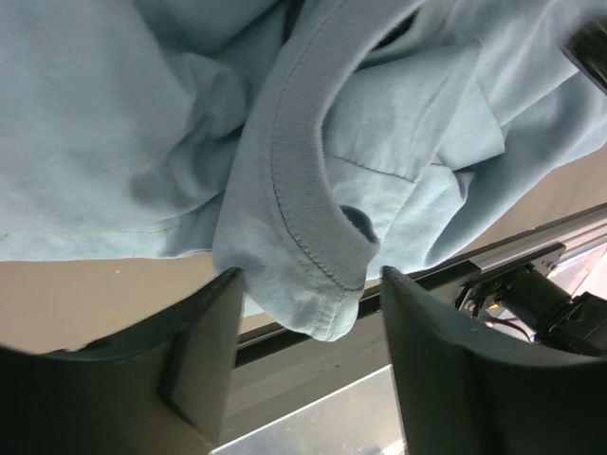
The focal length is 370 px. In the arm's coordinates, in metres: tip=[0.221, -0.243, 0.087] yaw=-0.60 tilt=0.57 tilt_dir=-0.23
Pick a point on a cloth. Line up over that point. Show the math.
Cloth: at (374, 158)
Where the gripper would land: (310, 275)
Offset right in the picture ≈ 0.036 m
Offset up in the picture ≈ 0.038 m
Picture right, in the arm's axes = (cos(yaw), sin(yaw)) = (cos(-0.60), sin(-0.60)) = (0.825, -0.565)
Picture up, in the arm's axes = (-sin(yaw), cos(yaw)) = (0.565, 0.825)
Move = offset right × picture right + offset up × picture up = 0.036 × (0.825, -0.565) + 0.038 × (0.565, 0.825) = (0.051, 0.011) m
Target = tip + move = (0.221, -0.243) + (0.051, 0.011) = (0.272, -0.232) m
Distance to move = √(0.051² + 0.011²) = 0.052 m
Lined up before the move (within 0.02 m)? 0.052 ≥ 0.02, so no
